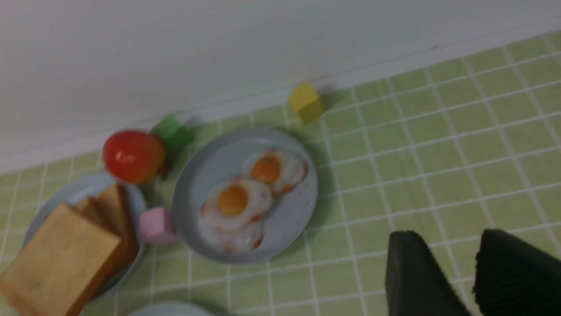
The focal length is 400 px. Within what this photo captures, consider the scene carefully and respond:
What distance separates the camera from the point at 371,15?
476mm

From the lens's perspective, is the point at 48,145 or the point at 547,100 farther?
the point at 48,145

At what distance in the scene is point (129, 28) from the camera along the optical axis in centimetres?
45.4

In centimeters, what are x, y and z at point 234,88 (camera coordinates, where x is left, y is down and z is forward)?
(7.7, -10.9, 56.4)

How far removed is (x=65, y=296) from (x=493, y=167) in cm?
48.6

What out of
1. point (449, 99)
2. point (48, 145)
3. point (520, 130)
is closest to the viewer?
point (520, 130)

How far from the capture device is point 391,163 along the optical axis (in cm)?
46.7

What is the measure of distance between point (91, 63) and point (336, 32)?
12.05 inches

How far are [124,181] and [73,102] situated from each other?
14.5 cm

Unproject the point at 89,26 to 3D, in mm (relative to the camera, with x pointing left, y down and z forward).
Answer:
(223, -155, 447)

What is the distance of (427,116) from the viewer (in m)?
0.483

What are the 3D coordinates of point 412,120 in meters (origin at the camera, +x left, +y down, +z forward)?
(-0.150, -0.055, 0.486)

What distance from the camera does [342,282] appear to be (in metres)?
0.418

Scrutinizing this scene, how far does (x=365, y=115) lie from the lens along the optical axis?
508 mm

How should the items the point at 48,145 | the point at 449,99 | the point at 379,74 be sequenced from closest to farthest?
the point at 449,99 < the point at 379,74 < the point at 48,145

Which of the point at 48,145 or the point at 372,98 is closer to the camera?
the point at 372,98

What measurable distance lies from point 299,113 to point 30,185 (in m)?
0.438

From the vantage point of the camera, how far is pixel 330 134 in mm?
510

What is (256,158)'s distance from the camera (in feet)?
1.685

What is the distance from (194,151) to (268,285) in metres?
0.222

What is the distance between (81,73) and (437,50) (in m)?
0.460

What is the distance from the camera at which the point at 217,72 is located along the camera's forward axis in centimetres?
53.3

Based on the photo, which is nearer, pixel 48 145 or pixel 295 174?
pixel 295 174
